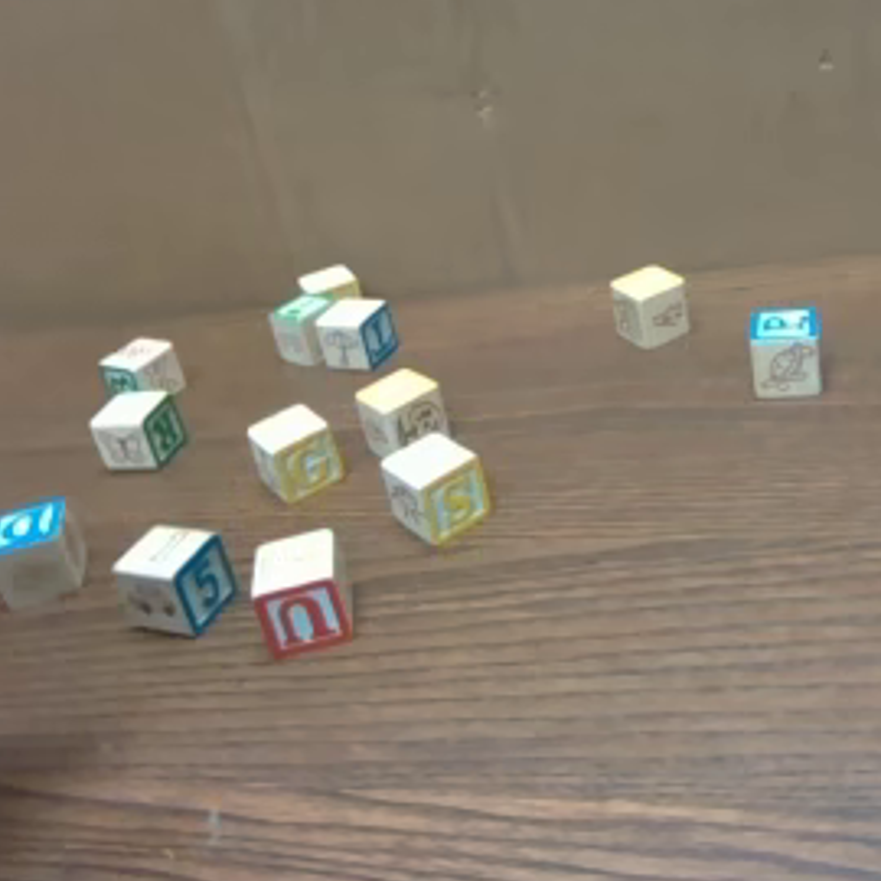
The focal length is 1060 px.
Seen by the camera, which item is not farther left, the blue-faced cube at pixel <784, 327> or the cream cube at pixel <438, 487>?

the blue-faced cube

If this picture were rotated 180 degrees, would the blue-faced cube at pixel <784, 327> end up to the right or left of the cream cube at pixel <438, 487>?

left

